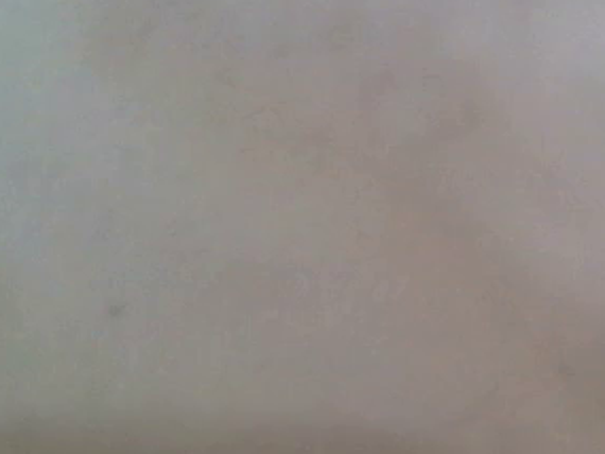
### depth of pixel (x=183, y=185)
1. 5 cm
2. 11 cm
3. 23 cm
2

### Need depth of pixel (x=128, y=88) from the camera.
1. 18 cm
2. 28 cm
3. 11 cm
3

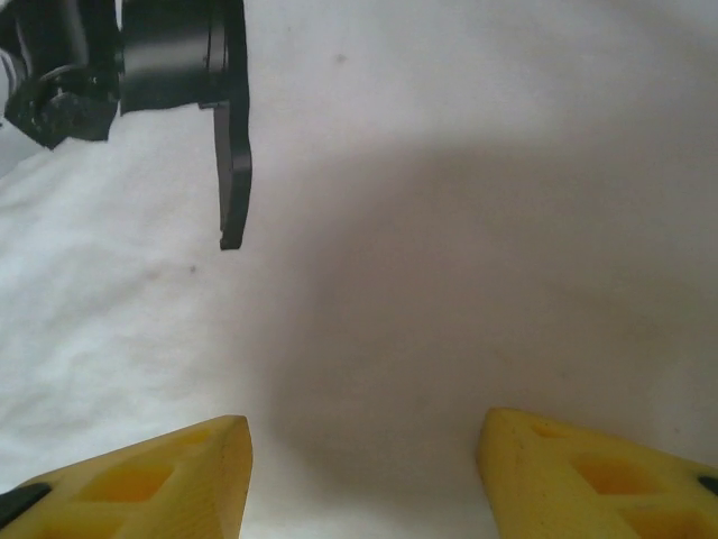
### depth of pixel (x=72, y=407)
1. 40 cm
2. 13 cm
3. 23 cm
2

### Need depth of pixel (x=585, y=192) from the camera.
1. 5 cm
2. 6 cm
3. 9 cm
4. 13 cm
3

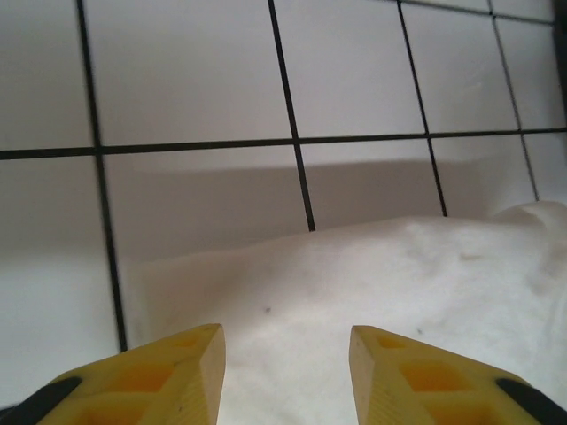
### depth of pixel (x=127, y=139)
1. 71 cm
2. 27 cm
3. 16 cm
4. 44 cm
3

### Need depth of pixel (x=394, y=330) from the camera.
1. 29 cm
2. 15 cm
2

